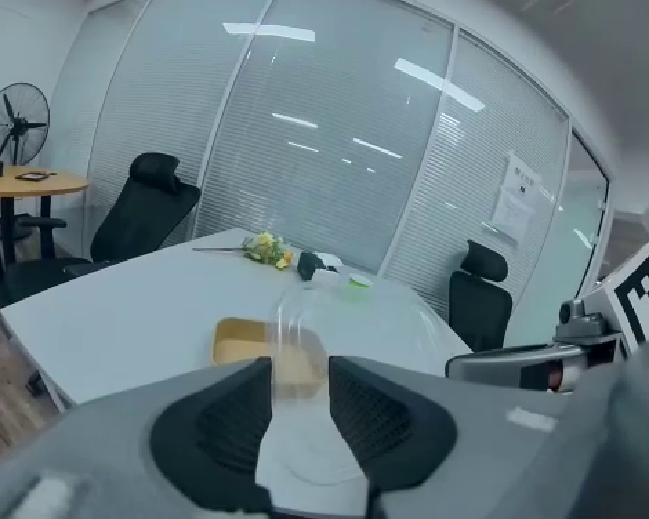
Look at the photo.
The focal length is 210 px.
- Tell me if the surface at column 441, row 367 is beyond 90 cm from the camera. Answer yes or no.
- no
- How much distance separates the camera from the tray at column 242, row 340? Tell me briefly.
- Roughly 29.1 cm.
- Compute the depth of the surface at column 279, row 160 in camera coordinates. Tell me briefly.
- The depth is 96.5 cm.
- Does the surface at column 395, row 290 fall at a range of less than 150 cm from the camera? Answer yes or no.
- yes
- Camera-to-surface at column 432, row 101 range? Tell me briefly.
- Estimated at 90.2 cm.
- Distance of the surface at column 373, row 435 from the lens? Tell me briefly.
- The surface at column 373, row 435 sits about 7.9 cm away.
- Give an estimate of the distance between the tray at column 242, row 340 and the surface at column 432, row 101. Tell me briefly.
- My estimate is 133.8 cm.
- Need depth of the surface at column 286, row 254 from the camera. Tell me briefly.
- Close to 67.6 cm.
